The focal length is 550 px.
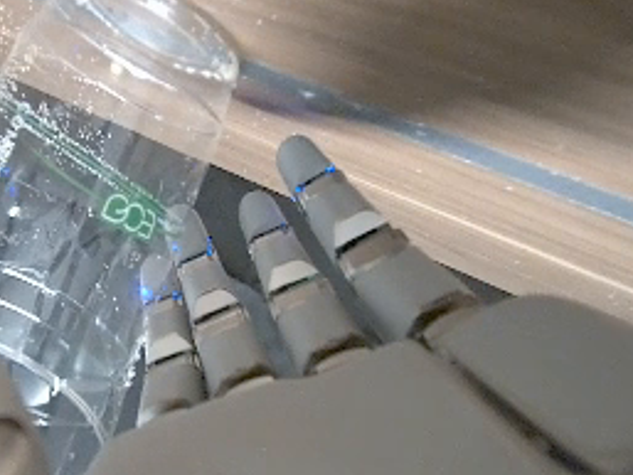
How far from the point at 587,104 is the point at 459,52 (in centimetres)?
2.5

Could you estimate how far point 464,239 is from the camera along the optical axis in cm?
31.2

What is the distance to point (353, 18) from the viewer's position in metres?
0.12

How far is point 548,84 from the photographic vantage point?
12.2 centimetres

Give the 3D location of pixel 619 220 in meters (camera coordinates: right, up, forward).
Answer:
(0.079, 0.004, 0.184)

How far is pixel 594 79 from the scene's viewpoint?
114mm

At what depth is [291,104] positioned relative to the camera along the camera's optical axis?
0.652 feet

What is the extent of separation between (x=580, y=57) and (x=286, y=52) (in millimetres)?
69

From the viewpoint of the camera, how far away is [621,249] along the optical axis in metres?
0.21

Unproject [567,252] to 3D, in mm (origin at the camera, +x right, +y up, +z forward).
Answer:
(91, -5, 249)

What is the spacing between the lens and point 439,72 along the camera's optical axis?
0.13 m

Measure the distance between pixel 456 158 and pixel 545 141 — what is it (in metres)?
0.04

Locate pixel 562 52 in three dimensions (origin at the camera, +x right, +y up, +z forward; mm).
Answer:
(39, 28, 109)

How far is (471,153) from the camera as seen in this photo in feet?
0.58

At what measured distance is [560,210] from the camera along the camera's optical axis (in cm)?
19.7

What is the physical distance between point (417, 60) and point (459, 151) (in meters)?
0.05

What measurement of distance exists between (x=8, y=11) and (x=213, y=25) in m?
0.14
